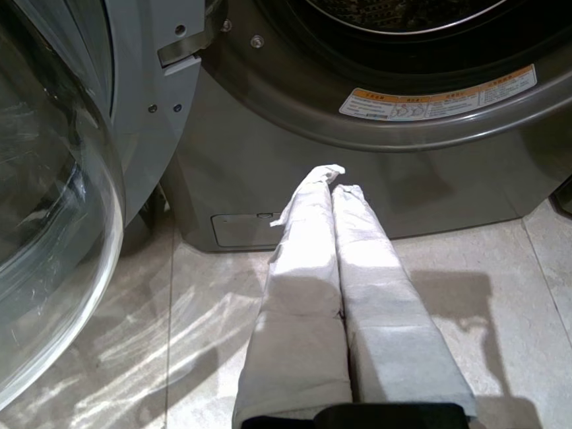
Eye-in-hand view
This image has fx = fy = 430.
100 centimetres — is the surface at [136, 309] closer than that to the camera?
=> Yes
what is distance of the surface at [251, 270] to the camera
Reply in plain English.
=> The depth is 75.0 centimetres.
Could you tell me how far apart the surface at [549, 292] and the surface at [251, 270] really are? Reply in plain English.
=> About 52.6 centimetres apart.
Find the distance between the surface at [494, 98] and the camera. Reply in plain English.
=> The surface at [494, 98] sits about 52.5 centimetres away.
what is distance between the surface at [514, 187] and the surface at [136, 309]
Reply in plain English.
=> I'd say 63.9 centimetres.
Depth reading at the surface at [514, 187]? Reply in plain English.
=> I'd estimate 67.6 centimetres.
